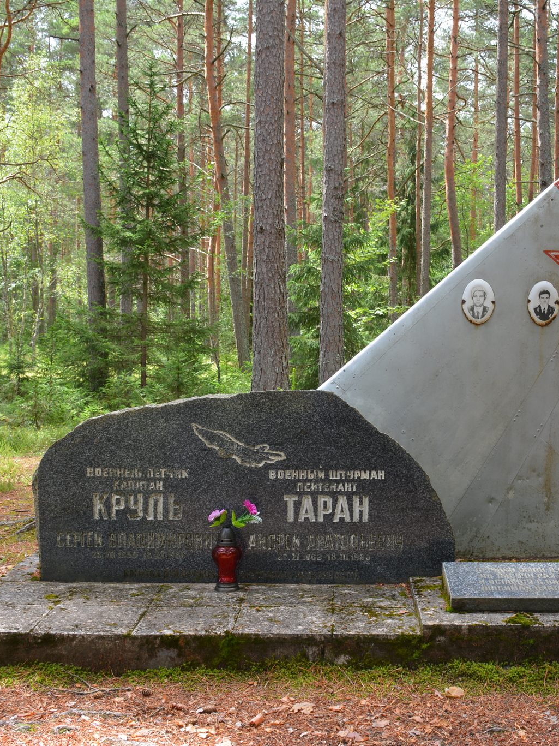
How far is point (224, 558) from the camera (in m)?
3.69
